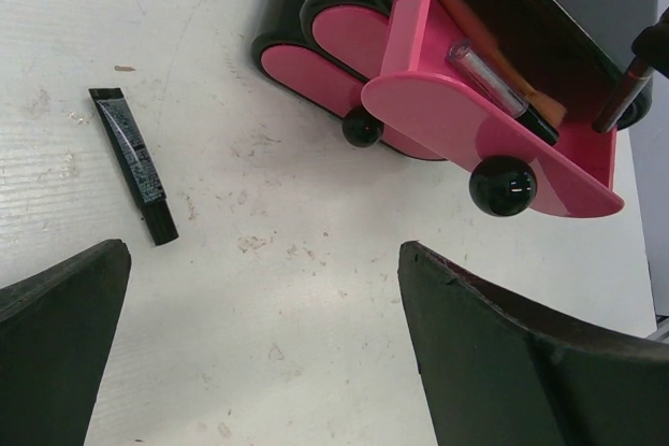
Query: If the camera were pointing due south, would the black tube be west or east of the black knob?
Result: East.
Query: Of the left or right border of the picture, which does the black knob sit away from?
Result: Left.
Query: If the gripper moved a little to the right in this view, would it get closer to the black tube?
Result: No.
